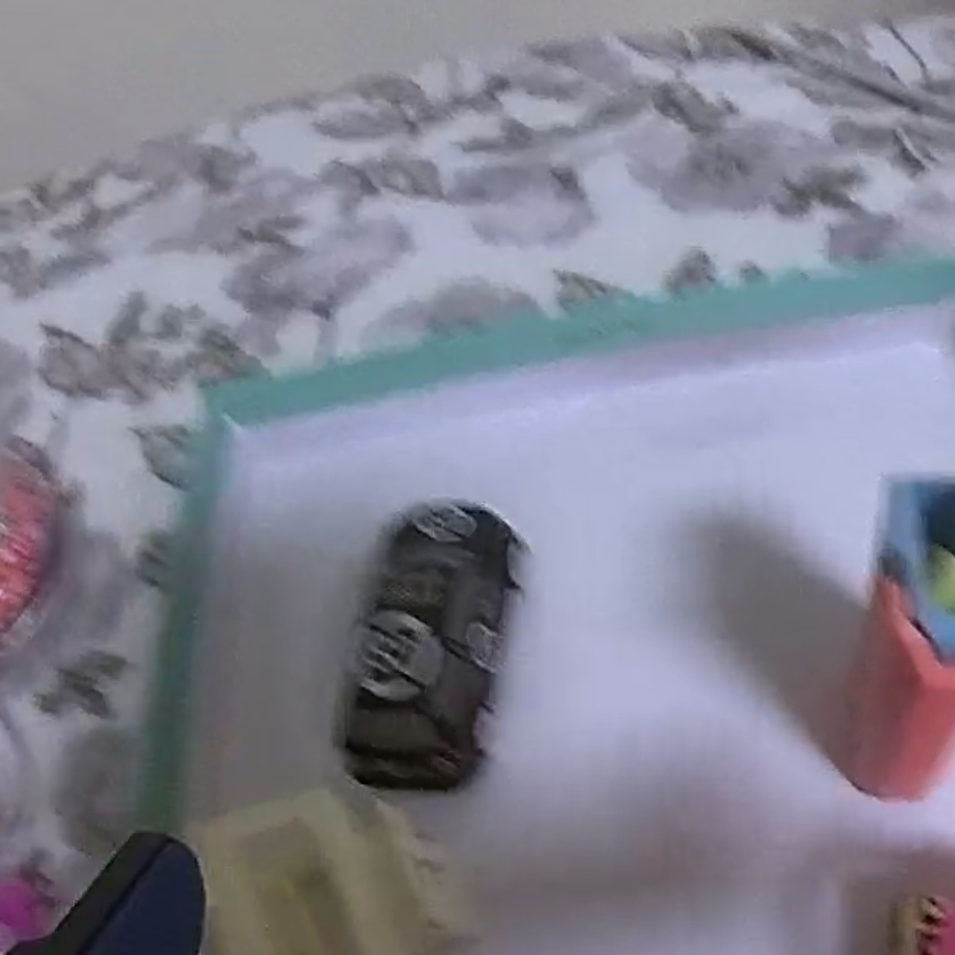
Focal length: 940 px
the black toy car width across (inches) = 1.3
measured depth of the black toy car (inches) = 8.3
